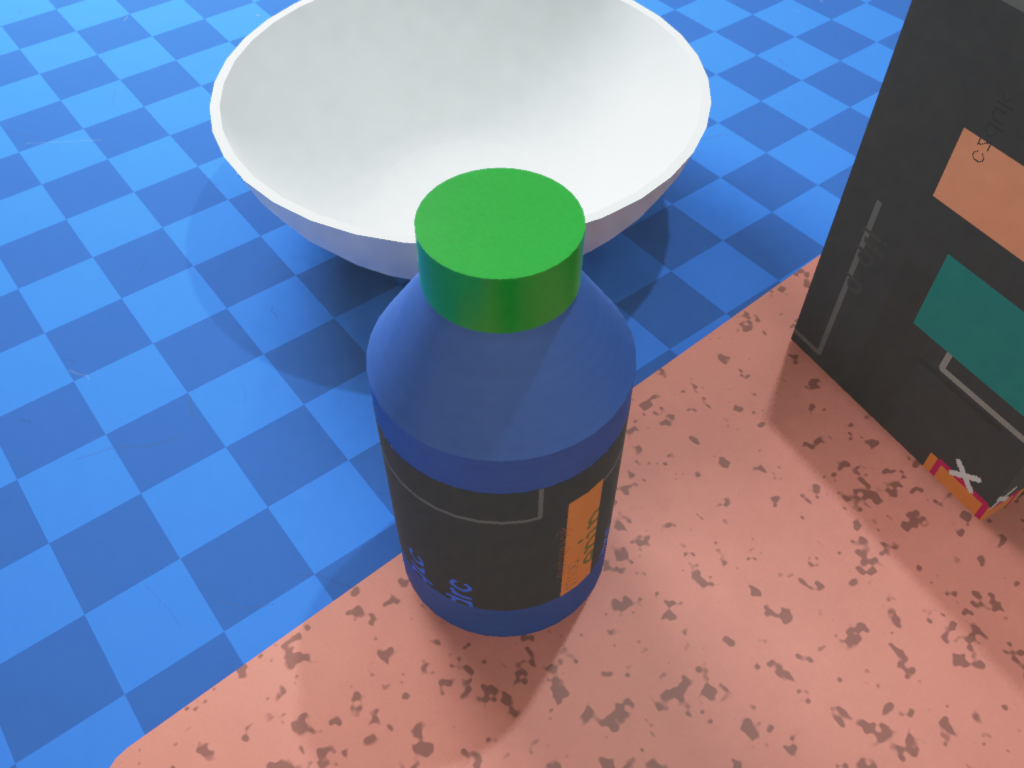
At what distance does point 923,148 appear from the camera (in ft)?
0.70

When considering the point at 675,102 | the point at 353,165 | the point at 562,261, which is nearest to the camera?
the point at 562,261

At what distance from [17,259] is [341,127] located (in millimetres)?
125

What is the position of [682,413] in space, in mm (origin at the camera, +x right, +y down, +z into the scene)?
(52, 9, 268)

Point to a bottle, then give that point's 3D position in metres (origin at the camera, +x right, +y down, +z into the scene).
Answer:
(501, 404), at (-0.002, 0.004, 0.160)

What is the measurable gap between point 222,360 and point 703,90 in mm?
179

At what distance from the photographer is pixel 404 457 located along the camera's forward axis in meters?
0.18

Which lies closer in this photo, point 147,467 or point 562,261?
point 562,261

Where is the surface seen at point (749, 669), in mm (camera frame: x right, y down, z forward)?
(58, 70, 217)

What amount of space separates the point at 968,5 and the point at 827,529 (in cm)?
13.3

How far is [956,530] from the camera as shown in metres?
0.24

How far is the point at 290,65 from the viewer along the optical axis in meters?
0.33

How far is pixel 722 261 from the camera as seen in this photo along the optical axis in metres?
0.31

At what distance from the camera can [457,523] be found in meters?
0.18

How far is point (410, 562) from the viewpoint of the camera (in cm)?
21.8

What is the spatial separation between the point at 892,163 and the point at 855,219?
0.85 inches

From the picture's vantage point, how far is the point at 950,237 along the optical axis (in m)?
0.22

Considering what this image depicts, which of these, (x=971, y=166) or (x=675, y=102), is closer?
(x=971, y=166)
